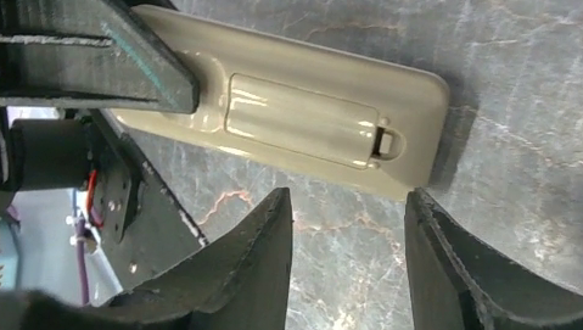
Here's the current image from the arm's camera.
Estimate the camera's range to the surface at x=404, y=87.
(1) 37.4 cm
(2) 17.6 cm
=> (2)
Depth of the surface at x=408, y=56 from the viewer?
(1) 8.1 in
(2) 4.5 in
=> (1)
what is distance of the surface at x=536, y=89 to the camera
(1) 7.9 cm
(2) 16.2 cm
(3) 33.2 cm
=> (2)
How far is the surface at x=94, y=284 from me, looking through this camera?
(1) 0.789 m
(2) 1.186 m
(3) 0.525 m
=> (3)
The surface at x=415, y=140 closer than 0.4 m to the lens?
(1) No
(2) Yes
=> (2)
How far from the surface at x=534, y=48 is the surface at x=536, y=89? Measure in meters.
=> 0.014 m.
